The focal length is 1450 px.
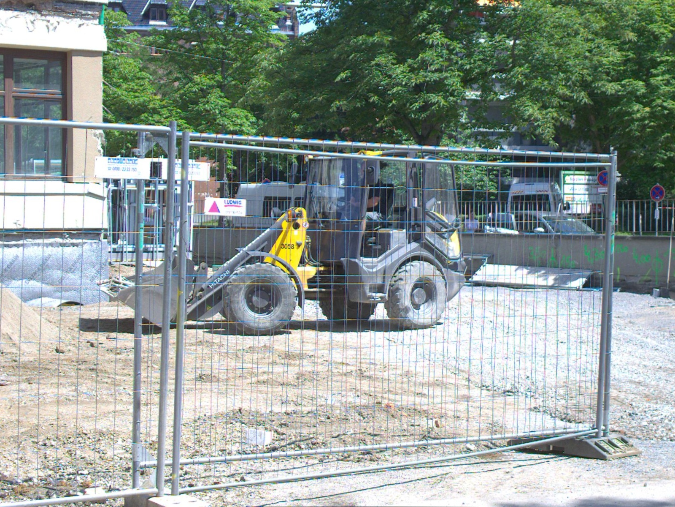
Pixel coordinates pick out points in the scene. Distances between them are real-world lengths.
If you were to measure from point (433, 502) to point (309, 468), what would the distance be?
4.26ft

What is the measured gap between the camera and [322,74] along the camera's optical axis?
3877 cm

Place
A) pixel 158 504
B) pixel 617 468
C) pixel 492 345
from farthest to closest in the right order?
pixel 492 345 > pixel 617 468 > pixel 158 504

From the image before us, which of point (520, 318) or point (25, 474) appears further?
point (520, 318)

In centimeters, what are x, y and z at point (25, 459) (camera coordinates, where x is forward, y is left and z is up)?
(933, 201, -132)

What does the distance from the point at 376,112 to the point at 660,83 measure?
2059cm

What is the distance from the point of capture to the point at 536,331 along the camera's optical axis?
19666 mm

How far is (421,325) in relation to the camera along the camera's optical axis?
64.6ft

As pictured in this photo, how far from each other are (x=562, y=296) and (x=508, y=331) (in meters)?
7.41

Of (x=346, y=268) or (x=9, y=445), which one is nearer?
(x=9, y=445)

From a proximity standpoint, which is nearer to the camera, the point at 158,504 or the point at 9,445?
the point at 158,504

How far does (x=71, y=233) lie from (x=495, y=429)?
1846 centimetres

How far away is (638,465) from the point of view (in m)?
9.33

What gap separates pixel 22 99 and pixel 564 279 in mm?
11831

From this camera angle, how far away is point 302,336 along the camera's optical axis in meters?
18.7

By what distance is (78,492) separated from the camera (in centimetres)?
820

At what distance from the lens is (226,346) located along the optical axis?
17.0 metres

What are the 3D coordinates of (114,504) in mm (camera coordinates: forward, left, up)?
(7143, 1098, -1229)

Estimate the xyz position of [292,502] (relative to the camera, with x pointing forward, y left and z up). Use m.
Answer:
(8.06, 0.25, -1.38)

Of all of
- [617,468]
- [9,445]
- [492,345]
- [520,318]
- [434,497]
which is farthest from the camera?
[520,318]

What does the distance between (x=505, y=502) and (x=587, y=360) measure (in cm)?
828

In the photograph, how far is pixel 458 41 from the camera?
3750 centimetres

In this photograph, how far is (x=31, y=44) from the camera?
27.7 metres
